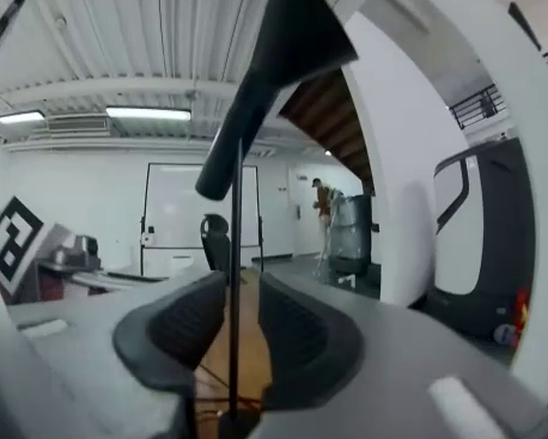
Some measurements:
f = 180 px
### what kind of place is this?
indoor workshop or office space with white walls

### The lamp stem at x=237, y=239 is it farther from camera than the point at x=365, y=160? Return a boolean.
False

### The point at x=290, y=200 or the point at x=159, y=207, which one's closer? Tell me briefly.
The closer one is the point at x=159, y=207.

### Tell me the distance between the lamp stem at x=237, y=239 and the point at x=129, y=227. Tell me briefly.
Just about 3.6 m.

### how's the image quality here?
It's a bit soft and blurry, with strong wide-angle distortion.

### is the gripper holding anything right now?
not clearly; a thin black pole stands between the open fingers

